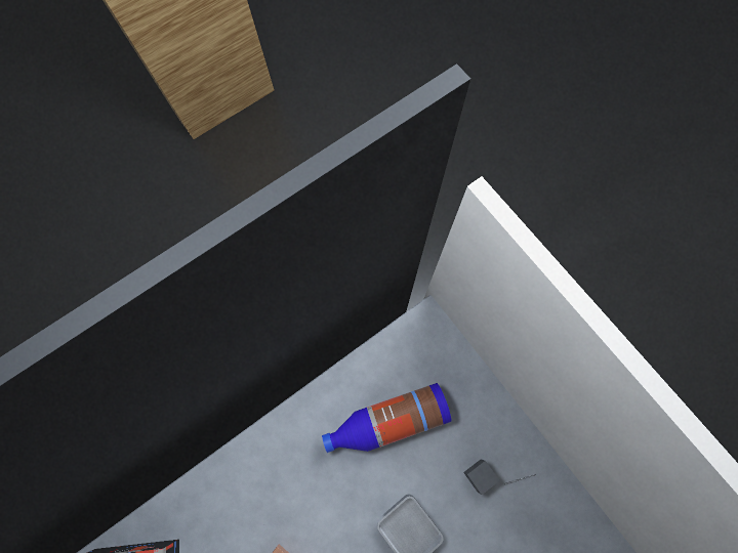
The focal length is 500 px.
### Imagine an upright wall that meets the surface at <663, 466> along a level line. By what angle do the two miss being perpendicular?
90°

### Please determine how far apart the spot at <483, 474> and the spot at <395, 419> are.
0.172 m

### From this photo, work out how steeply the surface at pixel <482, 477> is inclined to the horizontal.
0°

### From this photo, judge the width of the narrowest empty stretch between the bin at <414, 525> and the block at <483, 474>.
0.089 m

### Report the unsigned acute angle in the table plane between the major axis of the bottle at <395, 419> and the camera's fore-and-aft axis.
74°

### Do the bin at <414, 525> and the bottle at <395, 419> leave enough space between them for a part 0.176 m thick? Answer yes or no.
no

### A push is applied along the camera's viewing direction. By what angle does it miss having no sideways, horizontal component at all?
17°

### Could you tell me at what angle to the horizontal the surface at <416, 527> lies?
0°

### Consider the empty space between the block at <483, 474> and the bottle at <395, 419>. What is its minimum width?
0.082 m

